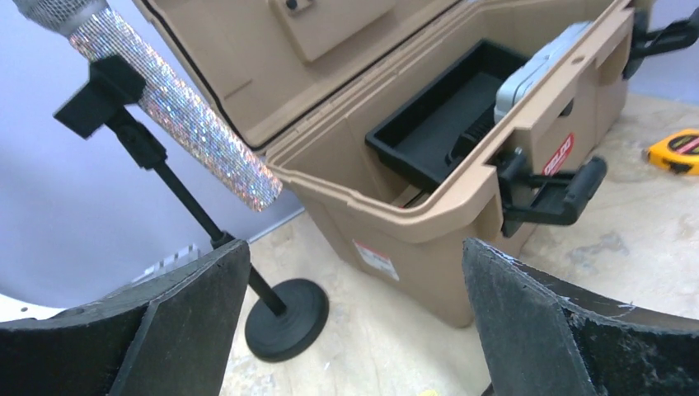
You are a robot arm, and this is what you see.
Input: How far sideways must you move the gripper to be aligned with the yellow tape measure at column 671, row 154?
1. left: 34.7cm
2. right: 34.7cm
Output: 2
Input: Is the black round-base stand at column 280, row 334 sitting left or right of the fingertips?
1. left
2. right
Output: 1
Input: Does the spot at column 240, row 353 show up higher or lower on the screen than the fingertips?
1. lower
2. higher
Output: 1
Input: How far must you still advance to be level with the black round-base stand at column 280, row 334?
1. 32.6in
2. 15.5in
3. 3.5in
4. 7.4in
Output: 3
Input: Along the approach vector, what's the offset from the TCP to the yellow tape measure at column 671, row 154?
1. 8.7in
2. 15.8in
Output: 1
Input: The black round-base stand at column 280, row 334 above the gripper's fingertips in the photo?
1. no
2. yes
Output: 1
